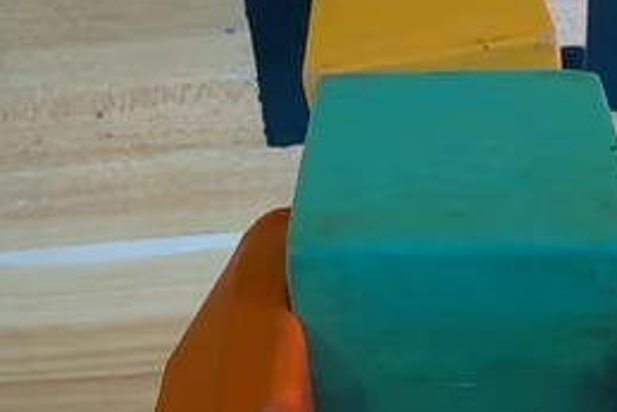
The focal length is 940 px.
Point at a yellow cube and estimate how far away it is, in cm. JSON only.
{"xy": [460, 13], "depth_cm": 15.6}
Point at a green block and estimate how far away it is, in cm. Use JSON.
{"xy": [465, 232], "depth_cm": 10.9}
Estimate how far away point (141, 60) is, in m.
0.232
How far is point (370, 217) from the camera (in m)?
0.111
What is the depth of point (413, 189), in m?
0.114
